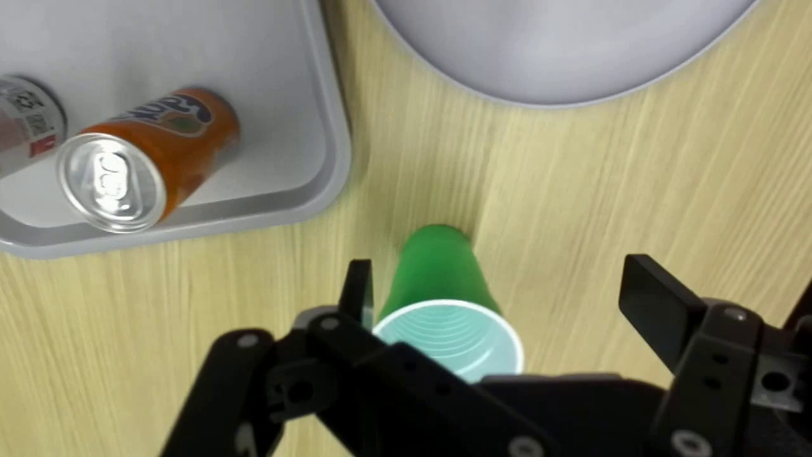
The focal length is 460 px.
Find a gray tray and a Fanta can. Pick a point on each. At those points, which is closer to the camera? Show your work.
Gray tray: at (114, 51), depth ≈ 30.1 cm
Fanta can: at (139, 159), depth ≈ 22.4 cm
Comparison: 22.4 < 30.1
Closer: Fanta can
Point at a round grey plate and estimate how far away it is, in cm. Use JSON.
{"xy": [540, 52], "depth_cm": 29.4}
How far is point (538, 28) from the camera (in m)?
0.288
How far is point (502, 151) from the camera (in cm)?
33.0
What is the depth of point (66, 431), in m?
0.478
